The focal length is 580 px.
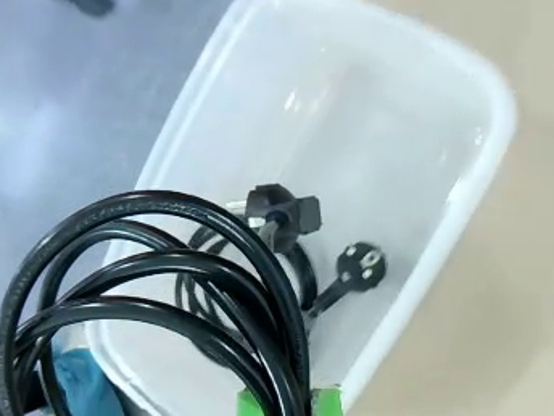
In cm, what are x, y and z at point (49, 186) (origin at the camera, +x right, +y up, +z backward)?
(-77.4, 8.7, -189.0)

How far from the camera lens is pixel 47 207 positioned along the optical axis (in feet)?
6.209

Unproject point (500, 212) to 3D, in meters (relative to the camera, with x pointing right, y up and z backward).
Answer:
(0.169, 0.000, -0.423)

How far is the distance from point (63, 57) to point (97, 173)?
0.459 meters

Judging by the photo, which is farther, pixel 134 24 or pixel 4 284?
pixel 4 284

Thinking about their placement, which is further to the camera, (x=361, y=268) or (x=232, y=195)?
(x=232, y=195)

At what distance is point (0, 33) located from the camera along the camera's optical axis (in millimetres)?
2071

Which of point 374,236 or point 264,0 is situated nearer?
point 264,0

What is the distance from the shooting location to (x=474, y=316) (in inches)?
16.81

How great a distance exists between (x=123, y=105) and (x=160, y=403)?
1.467 meters

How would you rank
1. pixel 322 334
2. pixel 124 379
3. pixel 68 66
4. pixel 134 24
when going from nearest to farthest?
pixel 124 379 → pixel 322 334 → pixel 134 24 → pixel 68 66

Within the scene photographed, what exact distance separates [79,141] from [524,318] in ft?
5.513

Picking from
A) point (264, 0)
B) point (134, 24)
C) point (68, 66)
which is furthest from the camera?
point (68, 66)

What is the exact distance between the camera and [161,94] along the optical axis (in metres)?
1.700

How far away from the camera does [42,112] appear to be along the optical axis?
6.320ft

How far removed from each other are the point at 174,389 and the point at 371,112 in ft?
0.915

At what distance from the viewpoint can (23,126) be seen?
1.969m

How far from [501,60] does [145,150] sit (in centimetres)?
140.6

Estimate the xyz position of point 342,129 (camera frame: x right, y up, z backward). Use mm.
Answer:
(53, 65, -478)

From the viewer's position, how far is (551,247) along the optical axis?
403mm

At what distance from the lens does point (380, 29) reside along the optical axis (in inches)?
14.66

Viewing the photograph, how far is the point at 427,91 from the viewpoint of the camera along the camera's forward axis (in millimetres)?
429

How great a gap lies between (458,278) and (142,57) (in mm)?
1508
